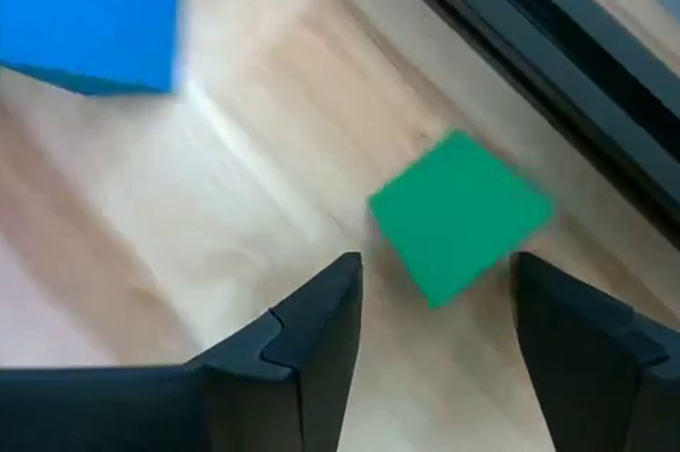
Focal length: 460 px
[request] If this photo were turned upside down, would the blue block located at (82, 24) show up to the right or left of the green block located at (457, 221)? Format: JSON
[reply] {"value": "right"}
[request] If a tracker's offset is estimated x minus true x (rightward positive), and it put the estimate on the blue block located at (82, 24) when the truth was the green block located at (457, 221), is the offset positive or negative? Format: JSON
[reply] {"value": "negative"}
[request] If a banner gradually covered the image from the bottom up, which of the green block located at (457, 221) or the blue block located at (82, 24) would be hidden first? Format: JSON
[reply] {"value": "the green block"}
